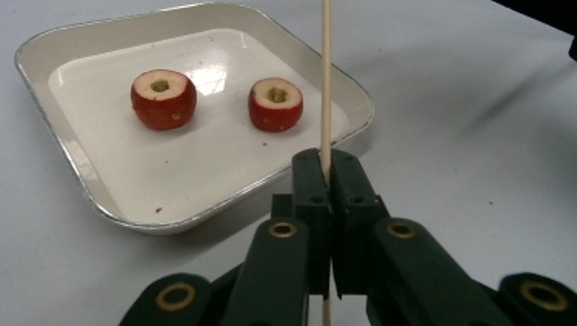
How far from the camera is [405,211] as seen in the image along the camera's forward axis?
164 millimetres

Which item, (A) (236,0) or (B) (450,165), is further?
(A) (236,0)

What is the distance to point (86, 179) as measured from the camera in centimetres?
13.8

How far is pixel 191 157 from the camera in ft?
0.527

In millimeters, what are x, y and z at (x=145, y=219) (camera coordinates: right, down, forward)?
(-58, 23, 136)

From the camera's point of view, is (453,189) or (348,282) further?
(453,189)

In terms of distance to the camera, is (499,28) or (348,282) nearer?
(348,282)

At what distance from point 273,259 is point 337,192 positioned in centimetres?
2.7

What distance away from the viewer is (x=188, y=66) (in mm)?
208

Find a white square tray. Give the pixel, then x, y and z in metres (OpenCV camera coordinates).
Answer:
(99, 157), at (-0.087, -0.002, 0.152)

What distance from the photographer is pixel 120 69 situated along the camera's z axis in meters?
0.196

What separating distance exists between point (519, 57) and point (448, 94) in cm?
12.6

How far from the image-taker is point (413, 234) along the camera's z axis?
67 mm

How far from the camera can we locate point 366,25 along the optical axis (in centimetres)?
29.9

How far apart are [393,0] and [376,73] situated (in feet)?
0.505

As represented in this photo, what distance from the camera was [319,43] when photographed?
262mm

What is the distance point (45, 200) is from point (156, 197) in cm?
4.4

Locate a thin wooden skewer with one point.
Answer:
(326, 66)

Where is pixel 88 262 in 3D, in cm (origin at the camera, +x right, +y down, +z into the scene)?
(-7.4, 3.7, 12.4)
